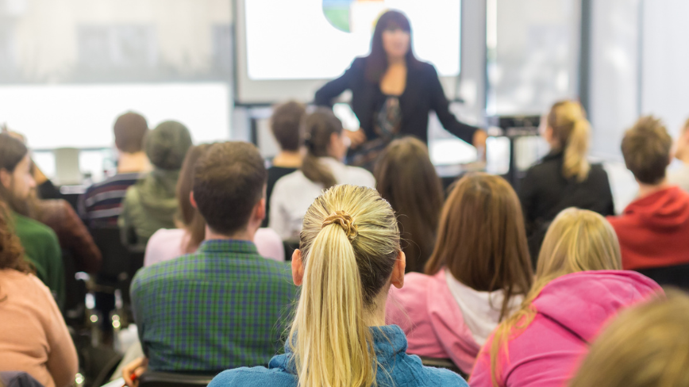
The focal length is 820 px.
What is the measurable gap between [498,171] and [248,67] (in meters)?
2.24

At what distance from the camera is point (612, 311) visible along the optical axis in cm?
152

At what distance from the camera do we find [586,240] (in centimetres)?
175

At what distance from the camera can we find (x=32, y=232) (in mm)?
2694

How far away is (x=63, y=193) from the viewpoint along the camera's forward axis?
186 inches

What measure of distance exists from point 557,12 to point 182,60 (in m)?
3.51

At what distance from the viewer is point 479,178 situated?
2.09 meters

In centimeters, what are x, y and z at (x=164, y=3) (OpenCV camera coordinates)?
(-150, -159, 698)

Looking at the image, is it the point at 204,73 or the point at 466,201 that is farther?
the point at 204,73

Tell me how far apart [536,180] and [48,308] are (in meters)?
2.25

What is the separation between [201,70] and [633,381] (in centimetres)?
684

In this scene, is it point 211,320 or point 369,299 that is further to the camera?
point 211,320

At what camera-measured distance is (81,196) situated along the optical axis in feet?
13.6

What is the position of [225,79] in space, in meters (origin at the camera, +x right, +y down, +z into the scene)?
(-1.03, -0.99, 7.23)

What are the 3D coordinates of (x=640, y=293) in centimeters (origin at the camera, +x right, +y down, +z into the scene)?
(58, 19, 156)

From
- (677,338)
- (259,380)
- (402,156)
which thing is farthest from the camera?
(402,156)

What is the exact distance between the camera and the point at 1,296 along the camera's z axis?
1.90 m

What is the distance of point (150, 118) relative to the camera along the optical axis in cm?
711

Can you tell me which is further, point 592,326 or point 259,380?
point 592,326

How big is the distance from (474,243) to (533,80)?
19.6ft

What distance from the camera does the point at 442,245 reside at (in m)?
2.13

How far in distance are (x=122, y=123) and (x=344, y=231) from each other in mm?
3215

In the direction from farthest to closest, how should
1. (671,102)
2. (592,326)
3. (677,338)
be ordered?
(671,102)
(592,326)
(677,338)
